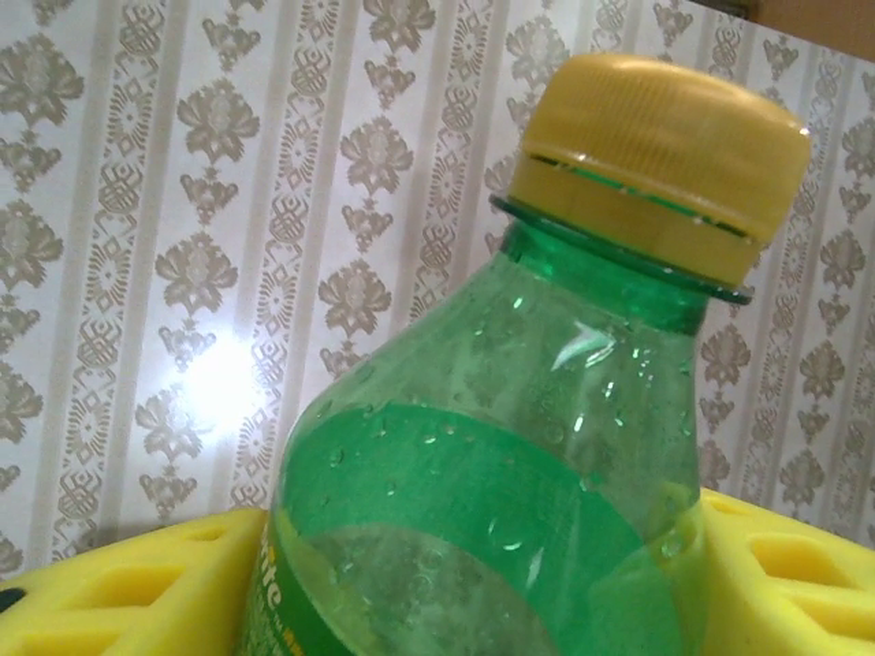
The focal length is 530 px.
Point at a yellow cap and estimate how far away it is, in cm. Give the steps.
Location: (643, 129)
Edge pixels: (536, 108), (787, 208)
Apparent size = sqrt((787 - 536)^2 + (208 - 108)^2) = 270 px
True size ≈ 3.1 cm
Depth = focal length * true size / apparent size = 530 * 3.1 / 270 = 6.1 cm
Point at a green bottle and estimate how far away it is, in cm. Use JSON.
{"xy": [487, 495], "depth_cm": 5.7}
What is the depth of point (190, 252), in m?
0.469
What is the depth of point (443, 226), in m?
0.519
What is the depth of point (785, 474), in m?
0.637
